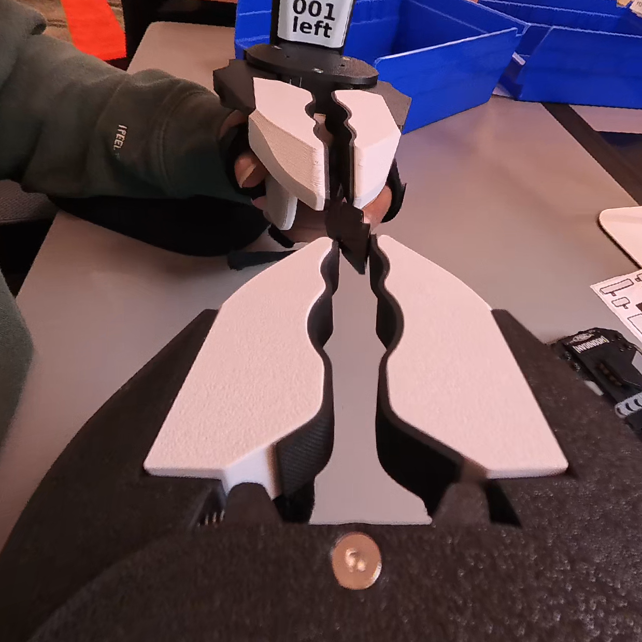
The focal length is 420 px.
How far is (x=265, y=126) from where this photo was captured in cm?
15.6

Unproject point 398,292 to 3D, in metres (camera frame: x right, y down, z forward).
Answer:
(0.019, -0.008, 0.100)

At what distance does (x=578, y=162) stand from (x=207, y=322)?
0.53 m

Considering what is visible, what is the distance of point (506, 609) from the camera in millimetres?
49

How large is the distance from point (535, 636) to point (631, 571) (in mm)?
18

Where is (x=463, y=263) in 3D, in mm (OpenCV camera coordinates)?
(121, -51, 337)

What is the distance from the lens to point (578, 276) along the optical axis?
339 mm

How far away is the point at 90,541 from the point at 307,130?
0.458 ft

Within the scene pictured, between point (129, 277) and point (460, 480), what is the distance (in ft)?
0.94

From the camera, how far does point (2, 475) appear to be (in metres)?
0.23

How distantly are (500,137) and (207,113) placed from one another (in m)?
0.37

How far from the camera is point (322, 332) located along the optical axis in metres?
0.10

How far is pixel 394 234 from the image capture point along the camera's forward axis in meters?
0.35

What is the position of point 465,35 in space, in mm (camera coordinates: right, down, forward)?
(198, -391, 507)

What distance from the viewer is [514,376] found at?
0.254 ft

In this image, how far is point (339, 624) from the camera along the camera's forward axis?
4.9cm

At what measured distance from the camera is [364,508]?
0.23 m
